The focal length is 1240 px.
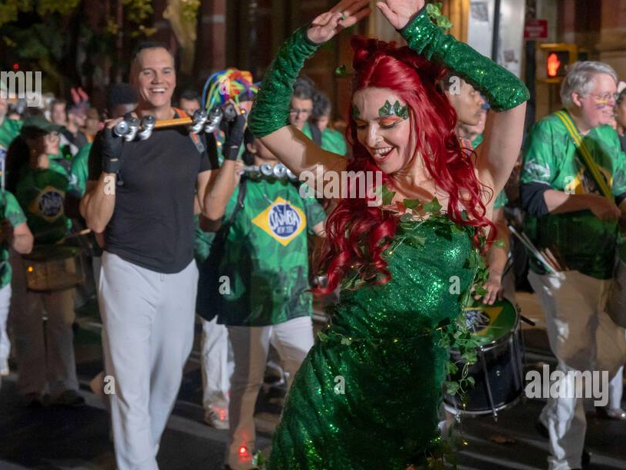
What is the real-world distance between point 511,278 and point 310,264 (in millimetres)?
3596

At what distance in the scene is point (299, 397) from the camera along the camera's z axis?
11.8 feet

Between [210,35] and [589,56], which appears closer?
[589,56]

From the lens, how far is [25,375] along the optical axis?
846cm

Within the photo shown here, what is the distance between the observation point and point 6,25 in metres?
23.5

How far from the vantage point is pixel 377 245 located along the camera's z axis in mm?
3587

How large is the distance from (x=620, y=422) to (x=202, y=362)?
108 inches

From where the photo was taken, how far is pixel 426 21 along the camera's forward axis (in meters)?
3.56

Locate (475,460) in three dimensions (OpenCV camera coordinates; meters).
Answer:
(0.91, 1.27, 6.96)

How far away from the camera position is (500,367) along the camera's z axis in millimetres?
6074

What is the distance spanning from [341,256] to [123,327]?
2264 millimetres

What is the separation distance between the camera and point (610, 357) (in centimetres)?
690

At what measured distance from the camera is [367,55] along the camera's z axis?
3.74m

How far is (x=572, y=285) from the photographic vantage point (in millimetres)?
6537

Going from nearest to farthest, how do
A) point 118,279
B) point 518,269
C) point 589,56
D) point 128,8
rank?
point 118,279
point 518,269
point 589,56
point 128,8

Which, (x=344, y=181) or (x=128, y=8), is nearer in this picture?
(x=344, y=181)

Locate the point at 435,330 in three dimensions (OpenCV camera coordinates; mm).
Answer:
(358, 279, 3623)

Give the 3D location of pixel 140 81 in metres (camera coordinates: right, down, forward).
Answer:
(-0.81, -0.71, 5.80)

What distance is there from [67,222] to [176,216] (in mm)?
3384

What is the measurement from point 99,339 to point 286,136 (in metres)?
7.39

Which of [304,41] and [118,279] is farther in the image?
[118,279]

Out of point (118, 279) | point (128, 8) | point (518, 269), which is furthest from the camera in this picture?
point (128, 8)

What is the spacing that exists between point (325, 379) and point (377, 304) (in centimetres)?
26
